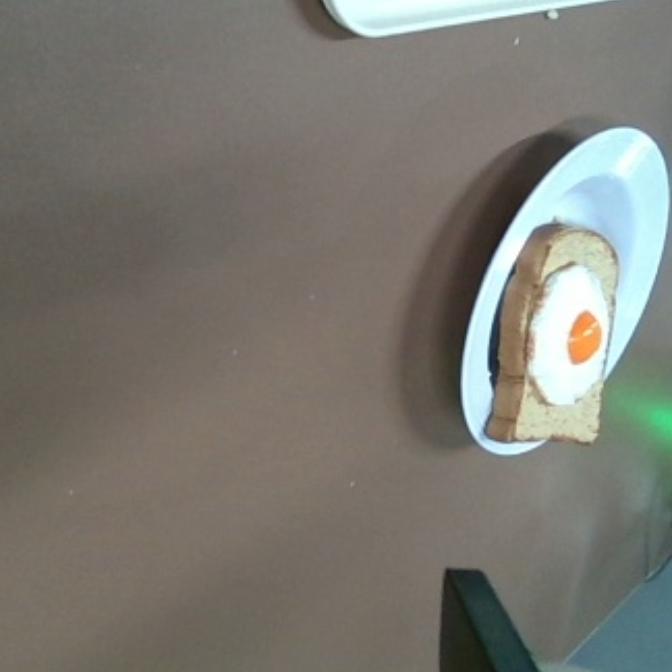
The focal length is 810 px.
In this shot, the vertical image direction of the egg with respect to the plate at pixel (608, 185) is down.
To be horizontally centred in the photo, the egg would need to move left.
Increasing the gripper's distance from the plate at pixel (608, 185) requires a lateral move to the left.
